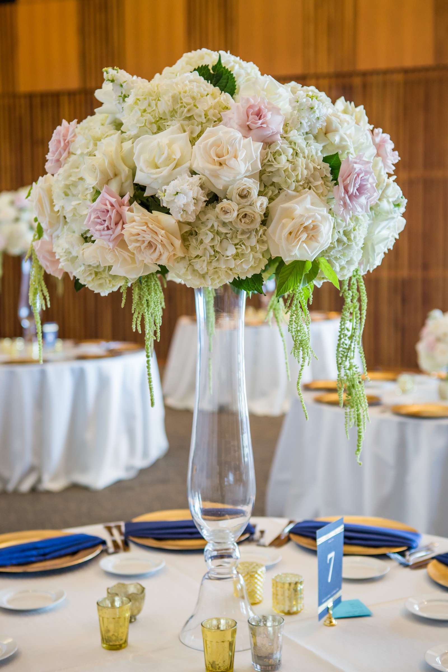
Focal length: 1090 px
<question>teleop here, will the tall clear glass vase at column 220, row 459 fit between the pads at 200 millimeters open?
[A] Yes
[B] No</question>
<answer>A</answer>
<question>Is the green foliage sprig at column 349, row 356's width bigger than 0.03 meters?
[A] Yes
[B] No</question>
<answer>A</answer>
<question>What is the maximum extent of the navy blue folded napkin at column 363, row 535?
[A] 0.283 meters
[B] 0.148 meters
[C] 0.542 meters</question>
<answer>A</answer>
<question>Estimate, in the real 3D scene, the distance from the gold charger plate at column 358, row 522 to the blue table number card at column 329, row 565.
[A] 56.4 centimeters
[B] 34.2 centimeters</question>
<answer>A</answer>
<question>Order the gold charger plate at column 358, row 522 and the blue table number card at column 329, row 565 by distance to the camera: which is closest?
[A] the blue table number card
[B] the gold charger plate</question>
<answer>A</answer>
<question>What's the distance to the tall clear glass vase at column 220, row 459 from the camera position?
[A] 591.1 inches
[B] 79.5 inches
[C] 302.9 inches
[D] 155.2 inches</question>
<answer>B</answer>
